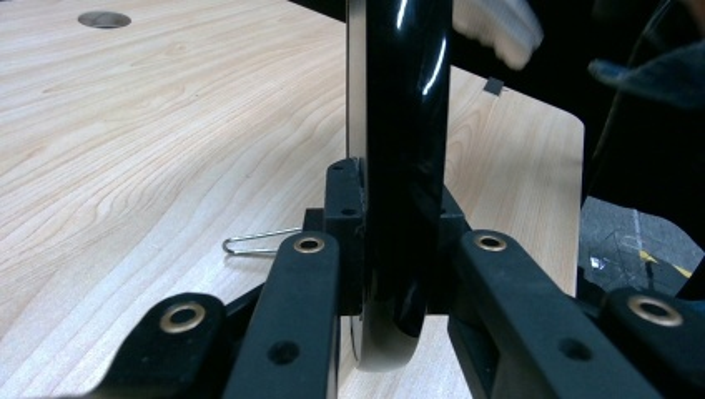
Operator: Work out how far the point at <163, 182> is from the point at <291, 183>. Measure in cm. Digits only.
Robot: 8.6
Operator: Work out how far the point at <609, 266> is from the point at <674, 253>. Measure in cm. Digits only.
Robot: 29.6
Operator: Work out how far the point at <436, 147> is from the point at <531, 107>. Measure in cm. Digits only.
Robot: 43.0
